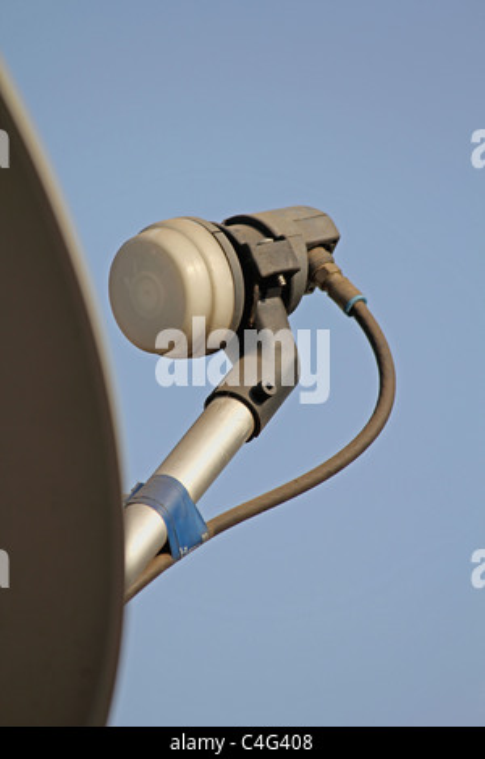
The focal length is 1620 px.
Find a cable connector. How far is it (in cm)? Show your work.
Position in the image: (332, 280)
Edges: (309, 251), (353, 307)
Size in the image = sqrt((353 - 309)**2 + (307 - 251)**2) = 71 px
True size ~ 3.4 cm
Distance = focal length * true size / size in the image = 1620 * 3.4 / 71 = 77.6 cm
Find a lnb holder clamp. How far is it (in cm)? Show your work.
Position in the image: (270, 302)
Edges: (251, 438), (286, 209)
Size in the image = sqrt((286 - 251)**2 + (438 - 209)**2) = 232 px
True size ~ 10.7 cm
Distance = focal length * true size / size in the image = 1620 * 10.7 / 232 = 74.7 cm
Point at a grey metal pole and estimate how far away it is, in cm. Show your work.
Position in the image: (189, 473)
Edges: (125, 583), (240, 401)
Size in the image = sqrt((240 - 125)**2 + (583 - 401)**2) = 215 px
True size ~ 9.0 cm
Distance = focal length * true size / size in the image = 1620 * 9.0 / 215 = 67.8 cm
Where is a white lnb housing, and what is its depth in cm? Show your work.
Position in the image: (173, 288)
Edges: (165, 354), (181, 218)
Size in the image = sqrt((181 - 165)**2 + (354 - 218)**2) = 137 px
True size ~ 6.1 cm
Distance = focal length * true size / size in the image = 1620 * 6.1 / 137 = 72.1 cm
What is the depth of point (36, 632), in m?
0.447
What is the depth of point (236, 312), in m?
0.739
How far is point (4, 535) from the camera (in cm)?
44.4
